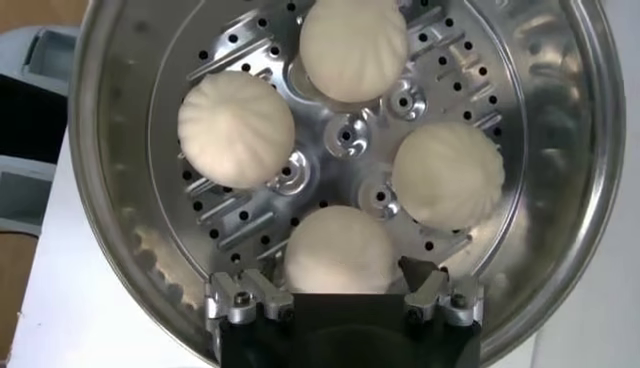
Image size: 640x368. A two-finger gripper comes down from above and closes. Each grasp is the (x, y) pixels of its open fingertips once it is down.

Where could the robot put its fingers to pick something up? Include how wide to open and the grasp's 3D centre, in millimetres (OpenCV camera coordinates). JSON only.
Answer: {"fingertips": [[435, 112], [449, 240]], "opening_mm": 90, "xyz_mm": [83, -6, 229]}

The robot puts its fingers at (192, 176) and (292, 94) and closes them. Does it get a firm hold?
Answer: Yes

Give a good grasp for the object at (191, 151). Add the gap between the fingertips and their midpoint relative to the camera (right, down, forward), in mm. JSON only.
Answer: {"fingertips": [[195, 180], [286, 87]], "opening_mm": 90, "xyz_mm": [-57, -36, 227]}

